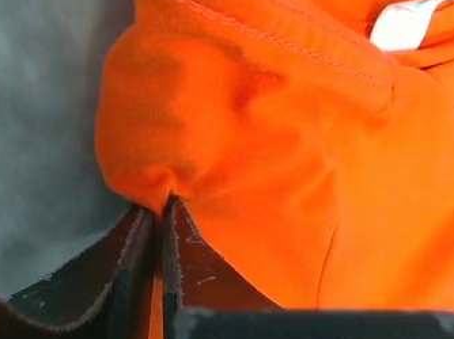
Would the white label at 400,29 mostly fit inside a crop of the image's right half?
yes
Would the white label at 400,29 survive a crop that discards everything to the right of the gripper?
no
